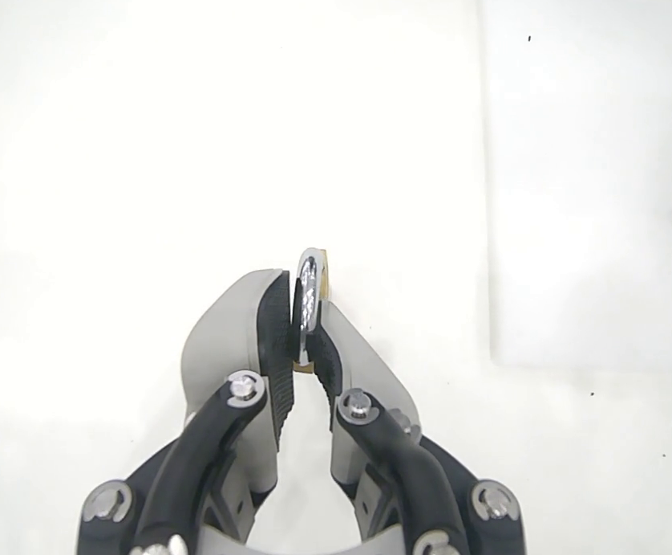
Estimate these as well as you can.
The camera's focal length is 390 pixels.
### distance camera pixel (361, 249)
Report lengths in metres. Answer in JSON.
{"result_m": 0.185}

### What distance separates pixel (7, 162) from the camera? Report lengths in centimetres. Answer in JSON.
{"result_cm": 18.1}

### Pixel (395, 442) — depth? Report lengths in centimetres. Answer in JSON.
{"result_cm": 7.9}

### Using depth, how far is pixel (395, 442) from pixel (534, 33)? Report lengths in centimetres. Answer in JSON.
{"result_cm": 22.9}

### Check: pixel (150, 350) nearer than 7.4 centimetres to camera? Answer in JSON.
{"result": false}

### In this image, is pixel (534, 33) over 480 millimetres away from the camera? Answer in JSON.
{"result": false}

